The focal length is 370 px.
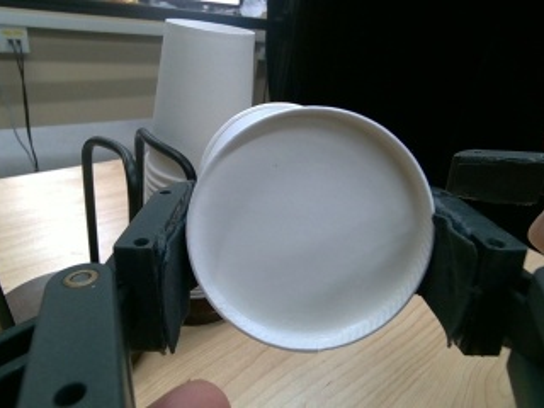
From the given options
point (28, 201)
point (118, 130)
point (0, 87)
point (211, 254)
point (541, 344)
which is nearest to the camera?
point (541, 344)

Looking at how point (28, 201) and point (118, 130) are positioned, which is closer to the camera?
point (28, 201)

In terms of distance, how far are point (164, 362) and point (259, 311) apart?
185 mm

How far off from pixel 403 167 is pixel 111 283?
6.9 centimetres

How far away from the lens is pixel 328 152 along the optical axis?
0.090 meters

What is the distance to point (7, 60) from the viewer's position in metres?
1.201

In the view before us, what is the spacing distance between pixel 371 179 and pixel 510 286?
0.036 meters

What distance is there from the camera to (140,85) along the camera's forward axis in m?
1.569

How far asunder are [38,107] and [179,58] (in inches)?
56.03

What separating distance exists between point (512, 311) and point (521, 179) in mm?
125

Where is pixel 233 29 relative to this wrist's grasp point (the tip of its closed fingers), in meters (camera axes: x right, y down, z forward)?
(-0.030, -0.108, 0.112)

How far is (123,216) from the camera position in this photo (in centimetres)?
38.0

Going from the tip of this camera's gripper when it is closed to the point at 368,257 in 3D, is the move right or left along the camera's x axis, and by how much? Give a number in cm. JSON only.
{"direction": "right", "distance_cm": 1.7}

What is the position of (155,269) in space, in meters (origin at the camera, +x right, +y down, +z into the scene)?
(-0.023, 0.013, 0.072)

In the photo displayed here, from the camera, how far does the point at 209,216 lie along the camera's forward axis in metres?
0.088

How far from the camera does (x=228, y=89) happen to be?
21.9 cm

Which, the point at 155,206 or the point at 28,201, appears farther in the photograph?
the point at 28,201

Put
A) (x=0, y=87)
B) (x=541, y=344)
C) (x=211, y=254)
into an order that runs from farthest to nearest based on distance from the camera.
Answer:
(x=0, y=87) → (x=211, y=254) → (x=541, y=344)

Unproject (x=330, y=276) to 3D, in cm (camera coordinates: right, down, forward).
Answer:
(1.5, 1.8, 9.4)

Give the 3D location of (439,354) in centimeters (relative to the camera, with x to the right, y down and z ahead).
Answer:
(13.0, 11.7, 28.8)

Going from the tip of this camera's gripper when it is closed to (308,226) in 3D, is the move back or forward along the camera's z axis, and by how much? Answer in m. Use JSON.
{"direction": "back", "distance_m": 0.019}

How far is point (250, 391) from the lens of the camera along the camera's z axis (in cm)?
23.5

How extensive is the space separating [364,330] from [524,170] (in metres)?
0.129

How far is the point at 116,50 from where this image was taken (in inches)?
56.75

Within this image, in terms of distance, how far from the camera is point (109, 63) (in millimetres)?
1445

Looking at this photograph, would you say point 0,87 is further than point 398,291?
Yes

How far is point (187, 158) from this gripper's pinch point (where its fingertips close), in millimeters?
132
